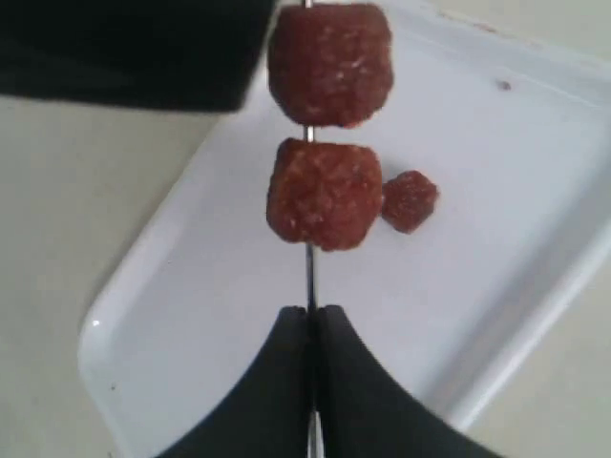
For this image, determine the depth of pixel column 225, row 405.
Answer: about 76 millimetres
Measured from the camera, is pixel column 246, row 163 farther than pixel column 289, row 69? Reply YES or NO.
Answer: YES
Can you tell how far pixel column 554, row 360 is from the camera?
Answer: about 163 millimetres
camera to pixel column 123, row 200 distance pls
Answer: about 303 millimetres
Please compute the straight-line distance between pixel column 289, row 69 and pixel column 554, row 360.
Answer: about 137 millimetres
